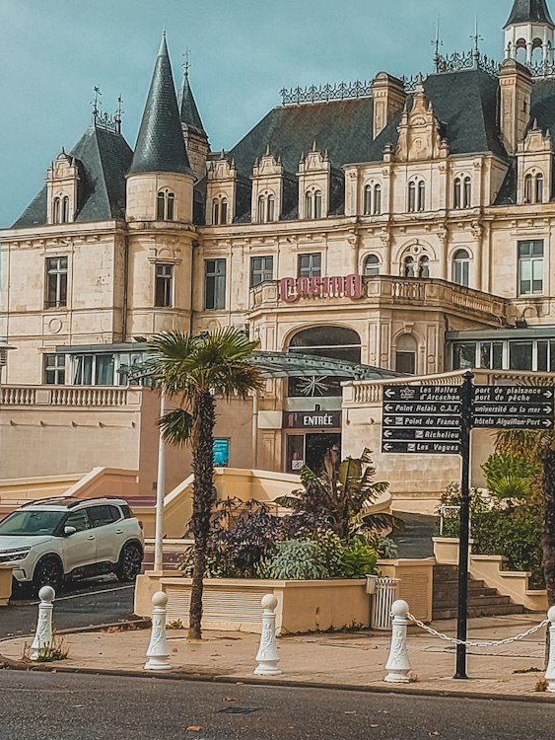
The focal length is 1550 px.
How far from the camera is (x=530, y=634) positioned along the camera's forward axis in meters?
23.3

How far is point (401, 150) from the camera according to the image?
239 ft

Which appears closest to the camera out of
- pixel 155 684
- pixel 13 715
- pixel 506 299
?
pixel 13 715

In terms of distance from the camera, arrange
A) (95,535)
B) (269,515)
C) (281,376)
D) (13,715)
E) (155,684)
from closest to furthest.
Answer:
1. (13,715)
2. (155,684)
3. (269,515)
4. (95,535)
5. (281,376)

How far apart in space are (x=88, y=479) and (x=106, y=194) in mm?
33357

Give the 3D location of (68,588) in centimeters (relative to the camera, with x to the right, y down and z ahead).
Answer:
(-402, 421, 3025)

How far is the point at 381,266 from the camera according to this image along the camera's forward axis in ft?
237

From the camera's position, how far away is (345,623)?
23855 mm

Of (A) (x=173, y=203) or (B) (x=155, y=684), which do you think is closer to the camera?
(B) (x=155, y=684)

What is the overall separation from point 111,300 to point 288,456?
21.1m

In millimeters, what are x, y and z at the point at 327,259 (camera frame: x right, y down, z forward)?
(2404, -5260, 74057)

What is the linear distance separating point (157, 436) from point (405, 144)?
1011 inches

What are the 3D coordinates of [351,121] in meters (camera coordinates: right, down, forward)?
(3.79, -12.72, 79.20)

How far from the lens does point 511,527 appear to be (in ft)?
96.1

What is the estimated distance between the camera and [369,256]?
240 ft

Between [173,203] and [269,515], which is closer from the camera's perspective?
[269,515]

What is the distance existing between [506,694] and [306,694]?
2074 mm

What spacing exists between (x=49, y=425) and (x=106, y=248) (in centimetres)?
2406

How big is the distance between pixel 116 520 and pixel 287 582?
33.0ft

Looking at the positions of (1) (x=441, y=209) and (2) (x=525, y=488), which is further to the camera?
(1) (x=441, y=209)

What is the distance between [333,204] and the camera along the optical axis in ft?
247

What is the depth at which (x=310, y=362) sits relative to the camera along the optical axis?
190ft

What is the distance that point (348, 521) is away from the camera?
26399 millimetres
